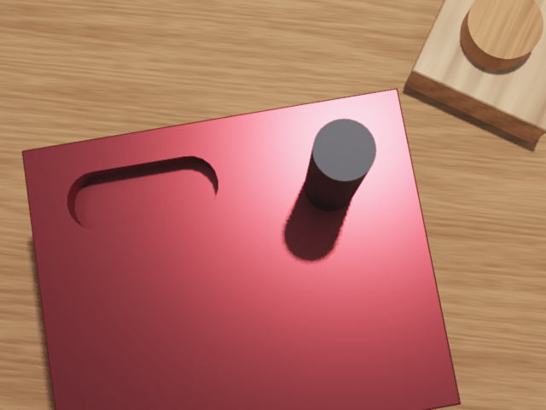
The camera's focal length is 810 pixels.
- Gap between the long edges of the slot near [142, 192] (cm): 1.8 cm
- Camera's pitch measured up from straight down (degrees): 9°
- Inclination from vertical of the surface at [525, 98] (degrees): 90°
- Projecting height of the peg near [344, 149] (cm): 5.1 cm
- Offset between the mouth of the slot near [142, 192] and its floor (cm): 1.0 cm
